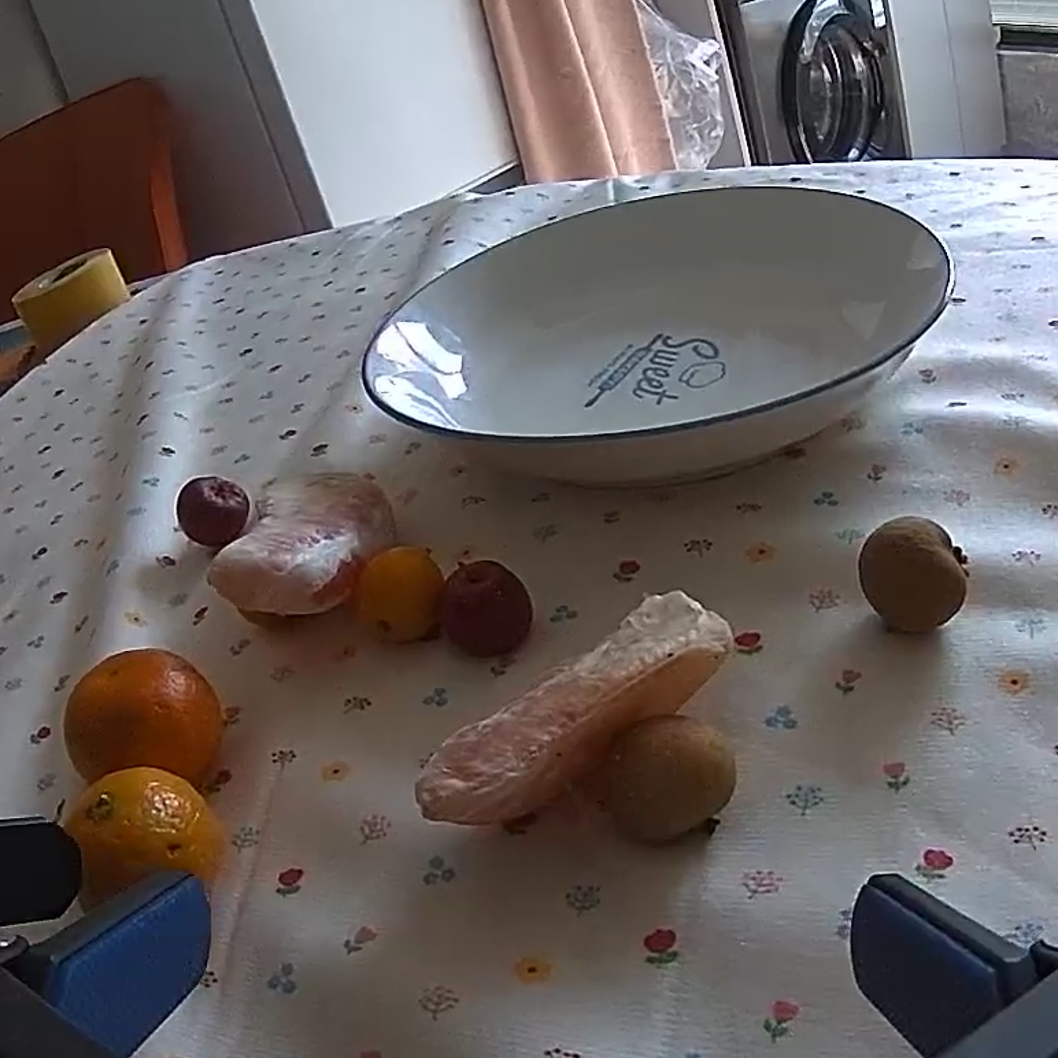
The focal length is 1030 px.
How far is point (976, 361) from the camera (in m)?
0.32
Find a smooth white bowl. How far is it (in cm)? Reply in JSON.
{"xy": [668, 337], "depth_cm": 38.1}
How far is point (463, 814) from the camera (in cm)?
20.4
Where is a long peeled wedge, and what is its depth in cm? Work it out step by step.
Position in the image: (507, 765)
Endpoints: (430, 817), (719, 615)
Span in the image = √((719 - 430)² + (817 - 615)²) = 353 px
Real span ≈ 7.5 cm
Distance from the camera = focal length · real span / span in the image = 1030 · 7.5 / 353 = 21.9 cm
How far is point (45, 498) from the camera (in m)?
0.44
